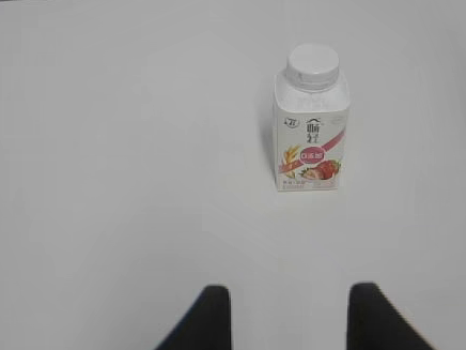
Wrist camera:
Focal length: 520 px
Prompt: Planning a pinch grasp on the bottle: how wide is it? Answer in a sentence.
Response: The true width of the bottle is 5.4 cm.

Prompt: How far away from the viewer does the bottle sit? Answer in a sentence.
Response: The bottle is at a depth of 38.7 cm.

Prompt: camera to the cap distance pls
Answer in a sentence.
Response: From where the picture was taken, the cap is about 36.5 cm away.

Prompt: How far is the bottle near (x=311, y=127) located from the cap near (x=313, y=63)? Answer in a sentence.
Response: The distance of the bottle from the cap is about 4.8 cm.

